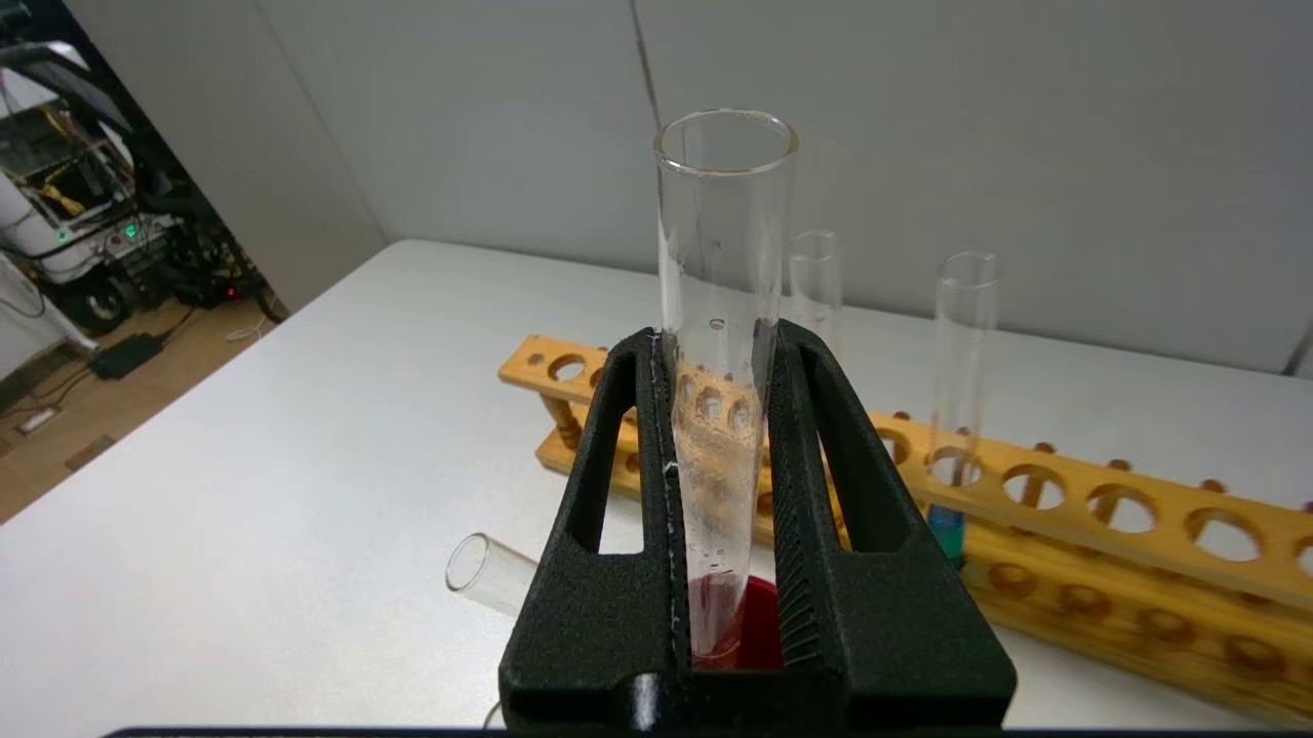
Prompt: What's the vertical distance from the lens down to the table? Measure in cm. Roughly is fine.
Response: 31 centimeters

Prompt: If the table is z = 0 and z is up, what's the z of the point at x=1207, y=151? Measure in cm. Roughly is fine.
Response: 13 centimeters

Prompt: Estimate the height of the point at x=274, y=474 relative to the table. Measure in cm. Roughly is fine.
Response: 0 centimeters

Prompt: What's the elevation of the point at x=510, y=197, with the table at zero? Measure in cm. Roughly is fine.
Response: 7 centimeters

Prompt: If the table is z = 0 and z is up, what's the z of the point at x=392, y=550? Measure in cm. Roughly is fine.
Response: 0 centimeters

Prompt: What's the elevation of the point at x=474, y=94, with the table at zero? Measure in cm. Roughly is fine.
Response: 16 centimeters

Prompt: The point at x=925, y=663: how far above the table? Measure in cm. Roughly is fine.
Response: 24 centimeters

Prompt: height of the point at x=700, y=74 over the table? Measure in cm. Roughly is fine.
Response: 17 centimeters

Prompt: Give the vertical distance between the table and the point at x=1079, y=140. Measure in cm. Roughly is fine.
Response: 14 centimeters

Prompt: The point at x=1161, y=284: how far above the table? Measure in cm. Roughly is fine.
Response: 5 centimeters

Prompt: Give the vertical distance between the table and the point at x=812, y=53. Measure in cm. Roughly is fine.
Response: 19 centimeters

